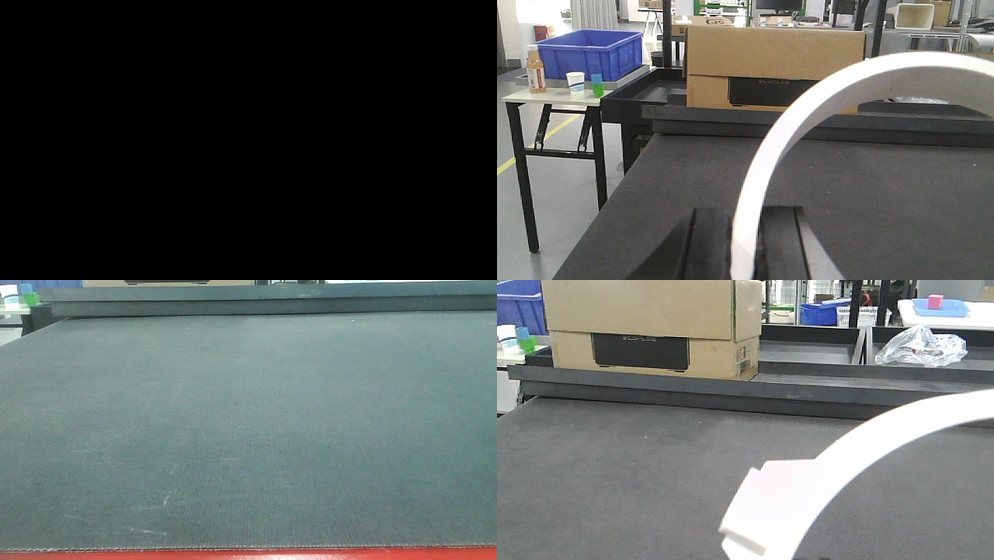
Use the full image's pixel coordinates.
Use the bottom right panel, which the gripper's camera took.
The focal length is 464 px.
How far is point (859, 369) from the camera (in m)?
1.263
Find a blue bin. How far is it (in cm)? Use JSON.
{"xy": [504, 301], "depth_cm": 187.3}
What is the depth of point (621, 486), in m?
0.829
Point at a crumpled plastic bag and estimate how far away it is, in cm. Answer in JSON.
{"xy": [919, 346], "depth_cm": 161.2}
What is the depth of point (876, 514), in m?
0.717
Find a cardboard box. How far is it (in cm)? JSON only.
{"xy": [652, 320], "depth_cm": 111.0}
